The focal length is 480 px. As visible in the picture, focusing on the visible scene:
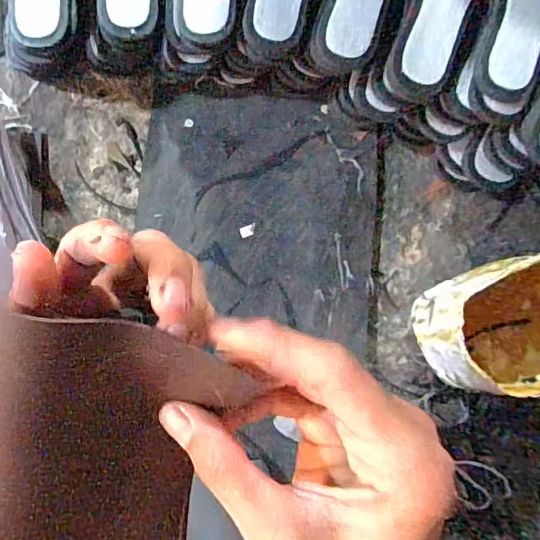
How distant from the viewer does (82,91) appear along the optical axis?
0.57m

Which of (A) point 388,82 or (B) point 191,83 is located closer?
(A) point 388,82

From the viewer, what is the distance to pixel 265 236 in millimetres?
594

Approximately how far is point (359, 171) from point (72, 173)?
0.36 meters

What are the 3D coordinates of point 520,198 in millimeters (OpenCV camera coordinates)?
(287, -92, 640)

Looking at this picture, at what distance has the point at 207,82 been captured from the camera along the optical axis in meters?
0.59

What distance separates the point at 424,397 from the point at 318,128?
0.34 metres

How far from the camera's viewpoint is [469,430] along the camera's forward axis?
0.62 metres

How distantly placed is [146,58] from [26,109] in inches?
6.67

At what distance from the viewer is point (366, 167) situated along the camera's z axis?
624 mm

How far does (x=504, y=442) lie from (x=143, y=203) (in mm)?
488

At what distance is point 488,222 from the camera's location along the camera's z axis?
648mm

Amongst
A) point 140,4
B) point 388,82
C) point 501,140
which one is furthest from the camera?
point 501,140

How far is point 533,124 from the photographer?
0.55 metres

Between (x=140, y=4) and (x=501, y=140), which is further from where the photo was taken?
(x=501, y=140)

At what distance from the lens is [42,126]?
55.4 centimetres

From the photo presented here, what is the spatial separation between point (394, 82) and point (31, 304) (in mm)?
467

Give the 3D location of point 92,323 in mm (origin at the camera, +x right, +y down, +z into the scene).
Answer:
(-71, 21, 180)

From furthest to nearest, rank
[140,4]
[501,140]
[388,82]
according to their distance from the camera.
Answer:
[501,140] > [388,82] > [140,4]

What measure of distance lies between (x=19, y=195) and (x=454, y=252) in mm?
527

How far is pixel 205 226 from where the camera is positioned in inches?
22.78

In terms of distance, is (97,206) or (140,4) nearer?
(140,4)

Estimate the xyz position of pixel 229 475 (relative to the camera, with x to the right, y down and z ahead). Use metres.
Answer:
(-0.018, 0.076, 0.188)
